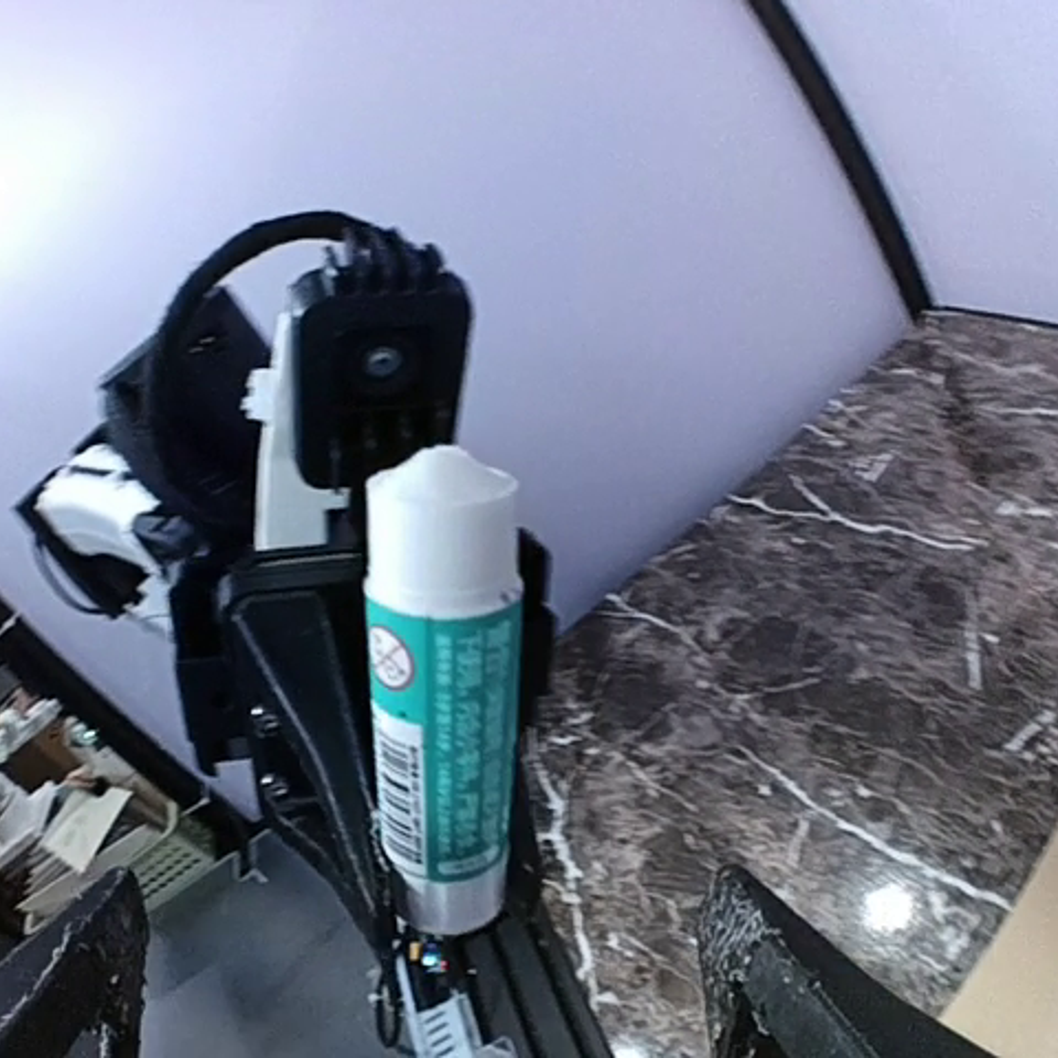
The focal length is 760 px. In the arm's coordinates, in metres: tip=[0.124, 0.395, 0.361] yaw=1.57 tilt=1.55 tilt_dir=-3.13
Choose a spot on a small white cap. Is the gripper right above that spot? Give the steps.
Small white cap: pixel (444, 512)
Going straight down, the gripper lands: below the picture
Error right in the picture ≈ 0.028 m
Error up in the picture ≈ 0.032 m
Picture right, in the arm's axes = (cos(yaw), sin(yaw)) = (cos(1.57), sin(1.57)) = (0.001, 1.000)
Picture up, in the arm's axes = (-sin(yaw), cos(yaw)) = (-1.000, 0.001)
Move = error right × picture right + error up × picture up = 0.028 × (0.001, 1.000) + 0.032 × (-1.000, 0.001) = (-0.032, 0.028) m
New position = tip + move = (0.124, 0.395) + (-0.032, 0.028) = (0.092, 0.423) m
Length of the move = √((-0.032)² + 0.028²) = 0.043 m
Lined up (within 0.02 m)? 0.043 ≥ 0.02, so no
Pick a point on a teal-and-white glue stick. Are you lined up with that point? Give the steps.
Teal-and-white glue stick: pixel (444, 589)
Going straight down, the gripper lands: below the picture
Error right in the picture ≈ 0.022 m
Error up in the picture ≈ 0.028 m
Picture right, in the arm's axes = (cos(yaw), sin(yaw)) = (cos(1.57), sin(1.57)) = (0.001, 1.000)
Picture up, in the arm's axes = (-sin(yaw), cos(yaw)) = (-1.000, 0.001)
Move = error right × picture right + error up × picture up = 0.022 × (0.001, 1.000) + 0.028 × (-1.000, 0.001) = (-0.028, 0.022) m
New position = tip + move = (0.124, 0.395) + (-0.028, 0.022) = (0.096, 0.417) m
Length of the move = √((-0.028)² + 0.022²) = 0.036 m
Lined up (within 0.02 m)? 0.036 ≥ 0.02, so no
